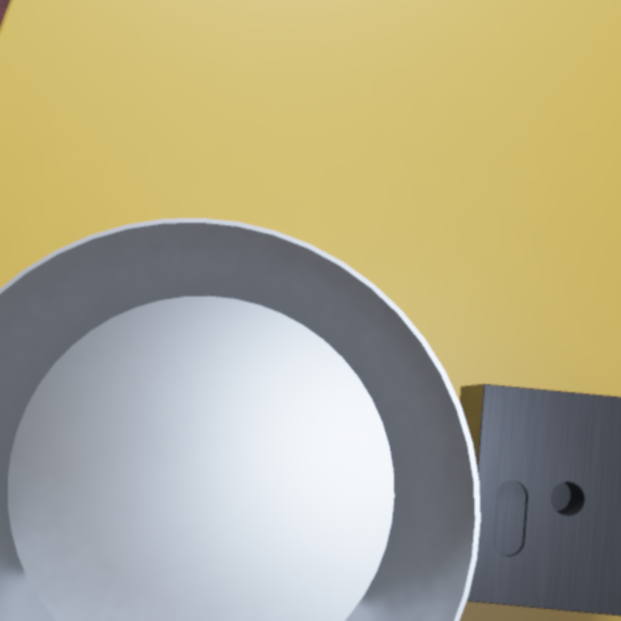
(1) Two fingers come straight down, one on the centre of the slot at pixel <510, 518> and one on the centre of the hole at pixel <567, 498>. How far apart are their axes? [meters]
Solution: 0.027 metres
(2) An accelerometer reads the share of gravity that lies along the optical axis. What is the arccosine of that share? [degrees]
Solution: 5 degrees
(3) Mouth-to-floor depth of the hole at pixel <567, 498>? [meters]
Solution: 0.026 metres
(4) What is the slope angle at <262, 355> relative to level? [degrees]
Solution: 0 degrees
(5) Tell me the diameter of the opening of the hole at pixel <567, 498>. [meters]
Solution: 0.015 metres
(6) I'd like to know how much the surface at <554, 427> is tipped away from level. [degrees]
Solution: 0 degrees
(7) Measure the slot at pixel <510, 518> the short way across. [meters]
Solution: 0.015 metres
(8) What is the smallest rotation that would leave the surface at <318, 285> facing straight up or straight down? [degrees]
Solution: 81 degrees
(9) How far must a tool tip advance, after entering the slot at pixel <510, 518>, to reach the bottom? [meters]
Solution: 0.005 metres
